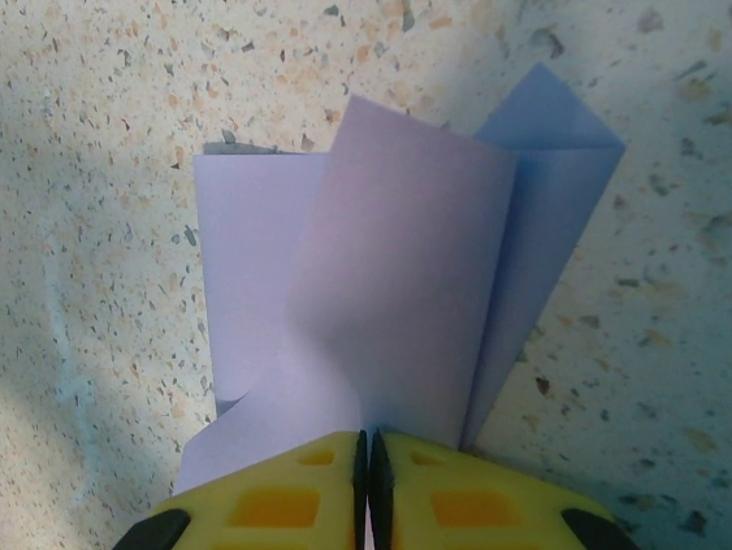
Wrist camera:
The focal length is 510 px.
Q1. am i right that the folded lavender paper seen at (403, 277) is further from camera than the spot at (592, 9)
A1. Yes.

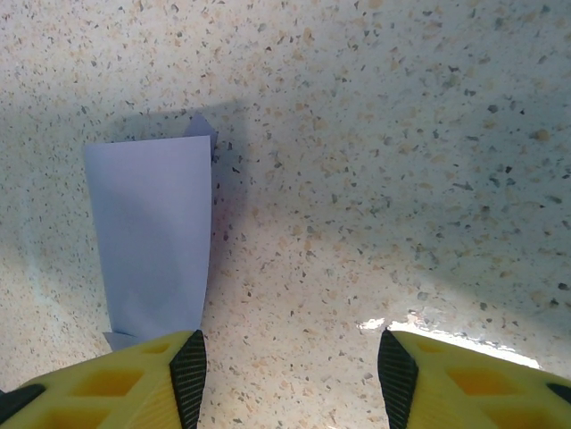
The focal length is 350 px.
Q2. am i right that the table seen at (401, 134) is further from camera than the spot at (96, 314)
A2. No.

